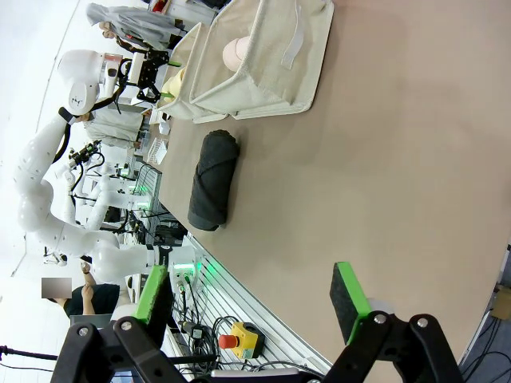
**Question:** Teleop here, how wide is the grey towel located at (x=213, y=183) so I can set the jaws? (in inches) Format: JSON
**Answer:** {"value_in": 3.1}

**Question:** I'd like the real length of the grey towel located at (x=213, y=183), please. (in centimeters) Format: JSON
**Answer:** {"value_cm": 21.0}

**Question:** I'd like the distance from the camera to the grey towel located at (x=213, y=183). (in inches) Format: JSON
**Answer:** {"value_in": 22.8}

